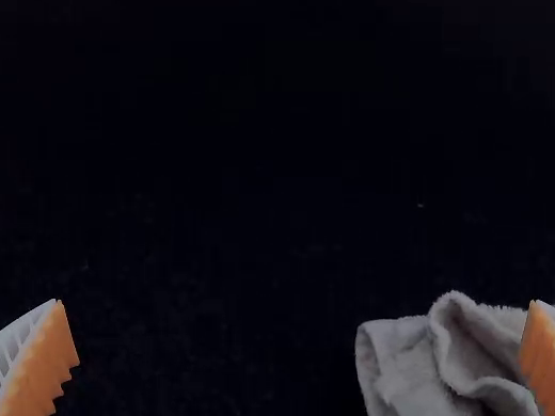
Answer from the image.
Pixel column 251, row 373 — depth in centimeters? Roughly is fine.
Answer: Approx. 23 cm.
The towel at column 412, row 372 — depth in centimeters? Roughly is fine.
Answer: Approx. 21 cm.
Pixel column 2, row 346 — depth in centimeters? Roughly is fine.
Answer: Approx. 10 cm.
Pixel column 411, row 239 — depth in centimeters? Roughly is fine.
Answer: Approx. 29 cm.
